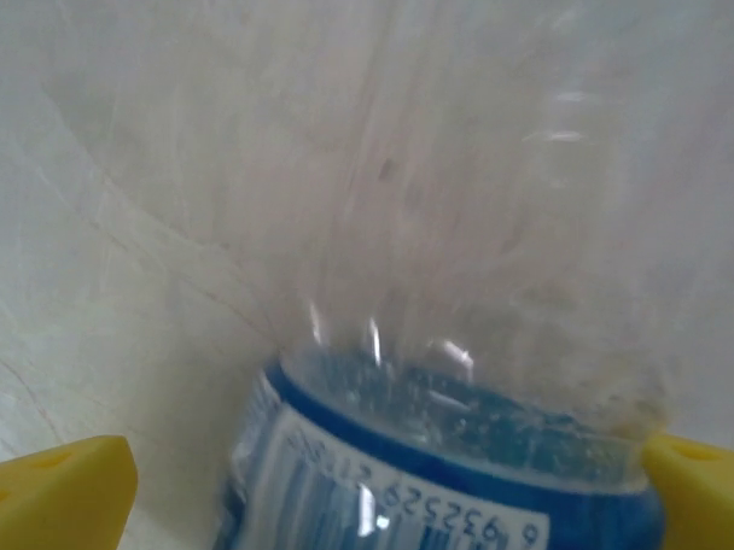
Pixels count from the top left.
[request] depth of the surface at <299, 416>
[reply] About 0.085 m from the camera.
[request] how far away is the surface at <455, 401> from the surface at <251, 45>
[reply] Around 0.089 m.
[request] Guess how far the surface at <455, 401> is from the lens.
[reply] 0.098 m.
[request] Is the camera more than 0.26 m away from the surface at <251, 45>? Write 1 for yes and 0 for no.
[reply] 0
